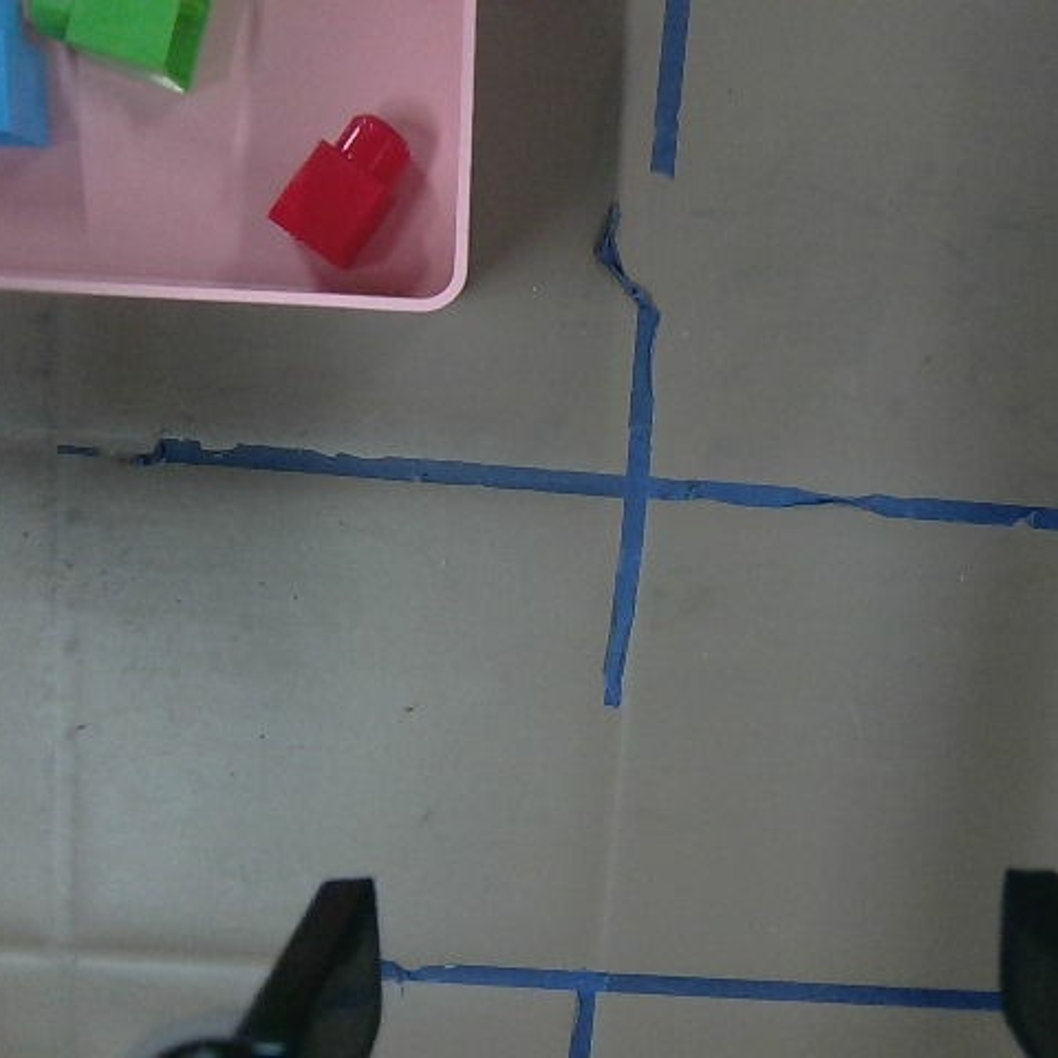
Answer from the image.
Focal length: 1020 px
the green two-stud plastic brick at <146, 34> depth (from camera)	37.9 cm
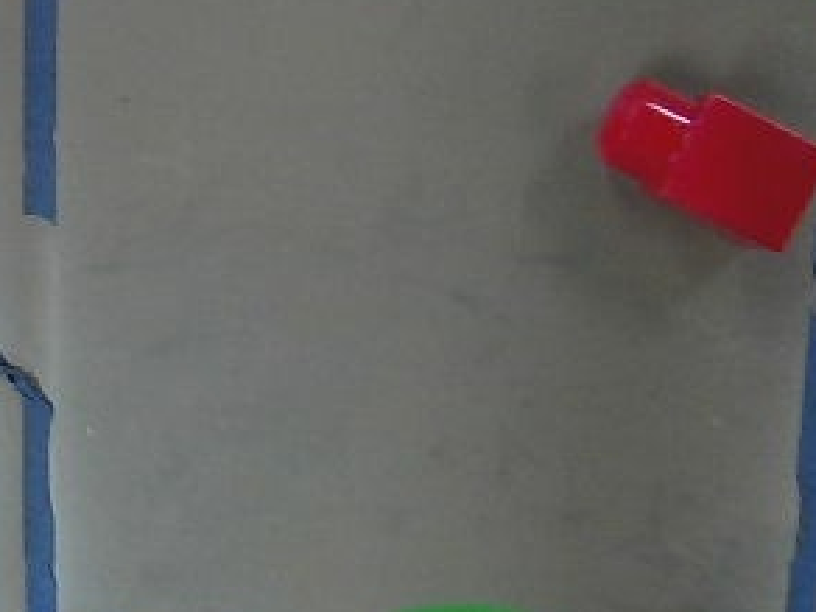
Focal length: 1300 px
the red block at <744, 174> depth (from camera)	34.9 cm
